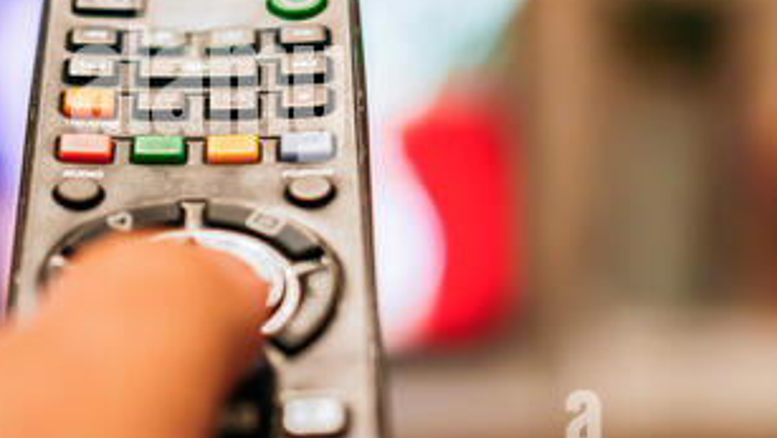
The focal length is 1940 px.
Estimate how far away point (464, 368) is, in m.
0.296
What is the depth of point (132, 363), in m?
0.216
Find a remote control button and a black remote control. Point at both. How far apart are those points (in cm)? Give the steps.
Remote control button: at (122, 224), depth ≈ 26.4 cm
Black remote control: at (223, 181), depth ≈ 27.2 cm
Offset across the image ≈ 1.5 cm
Depth offset = 27.2 - 26.4 = 0.8 cm
Straight-line distance = sqrt(offset across the image^2 + depth offset^2) = sqrt(1.5^2 + 0.8^2) = 1.7 cm
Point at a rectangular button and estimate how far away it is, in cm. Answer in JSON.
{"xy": [107, 3], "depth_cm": 29.8}
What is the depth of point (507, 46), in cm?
33.4
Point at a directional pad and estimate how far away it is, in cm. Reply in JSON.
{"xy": [249, 244], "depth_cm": 26.0}
